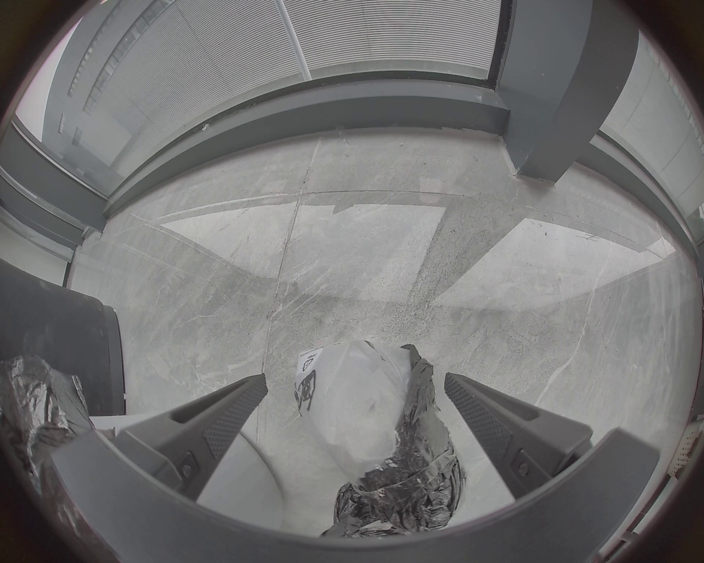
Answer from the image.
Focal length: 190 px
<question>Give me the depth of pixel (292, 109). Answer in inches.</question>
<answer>8.0</answer>
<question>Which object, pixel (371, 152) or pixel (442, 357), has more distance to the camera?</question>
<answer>pixel (371, 152)</answer>
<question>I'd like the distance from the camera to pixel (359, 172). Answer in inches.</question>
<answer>8.0</answer>
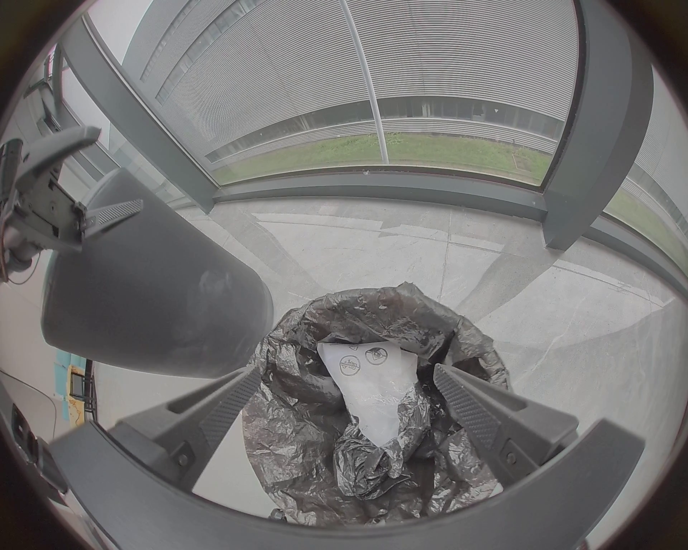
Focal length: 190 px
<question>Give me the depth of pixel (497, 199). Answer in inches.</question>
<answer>14.3</answer>
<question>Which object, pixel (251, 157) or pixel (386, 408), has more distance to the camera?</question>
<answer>pixel (251, 157)</answer>
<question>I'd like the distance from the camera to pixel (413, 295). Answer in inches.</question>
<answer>5.5</answer>
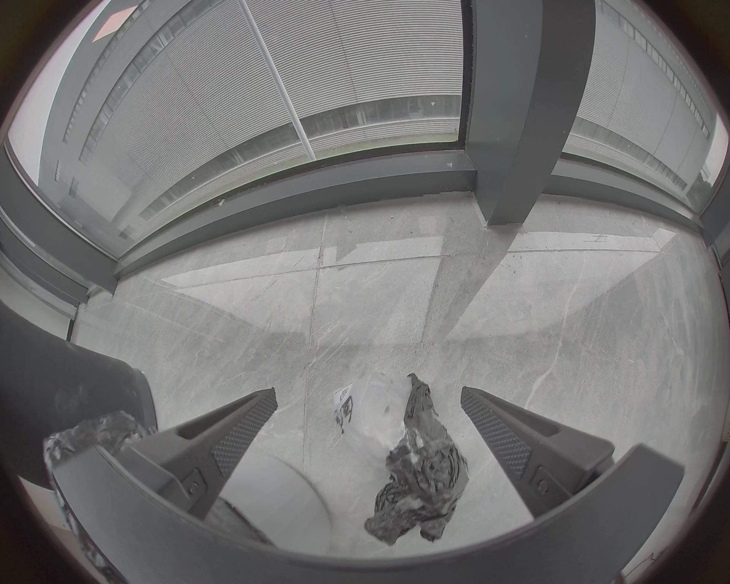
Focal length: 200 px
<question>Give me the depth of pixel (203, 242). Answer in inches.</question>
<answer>16.0</answer>
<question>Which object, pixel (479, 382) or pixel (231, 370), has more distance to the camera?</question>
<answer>pixel (231, 370)</answer>
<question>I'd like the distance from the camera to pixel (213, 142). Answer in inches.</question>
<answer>10.4</answer>
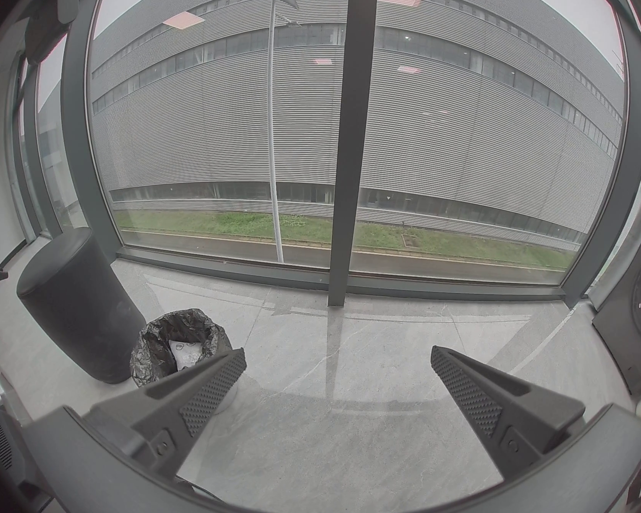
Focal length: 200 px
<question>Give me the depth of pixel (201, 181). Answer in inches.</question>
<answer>28.9</answer>
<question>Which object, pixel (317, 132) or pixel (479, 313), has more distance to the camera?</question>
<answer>pixel (479, 313)</answer>
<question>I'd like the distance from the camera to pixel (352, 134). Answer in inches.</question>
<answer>17.0</answer>
